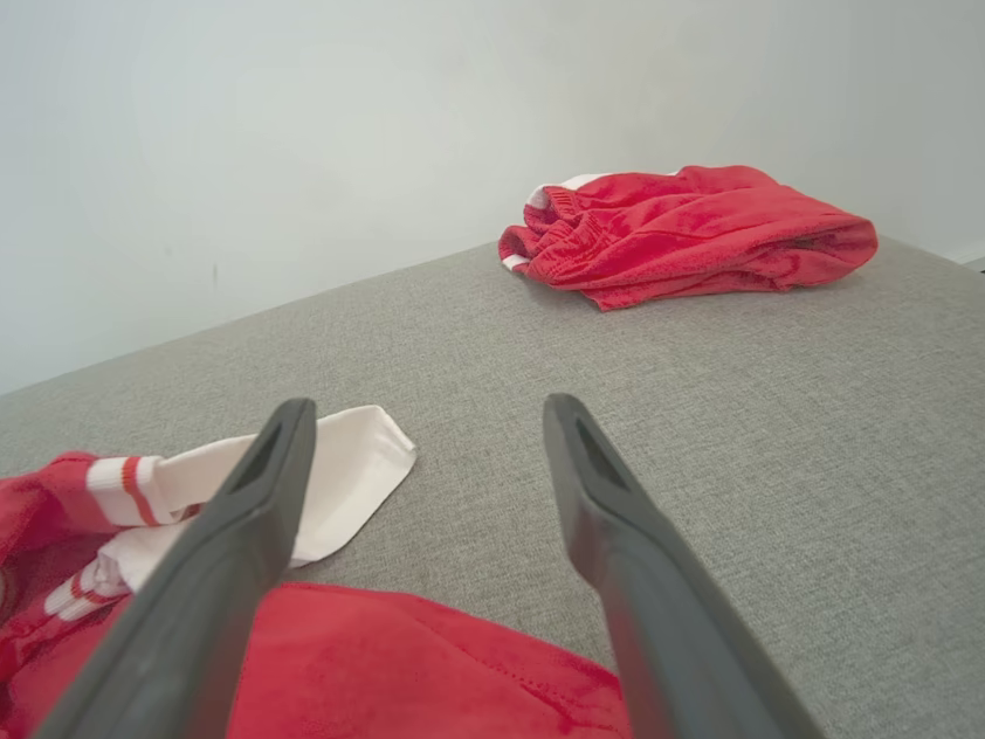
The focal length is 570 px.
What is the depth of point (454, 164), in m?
0.592
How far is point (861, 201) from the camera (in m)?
0.680
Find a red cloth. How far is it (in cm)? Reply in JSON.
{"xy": [633, 239], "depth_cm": 30.6}
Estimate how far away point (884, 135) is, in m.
0.645
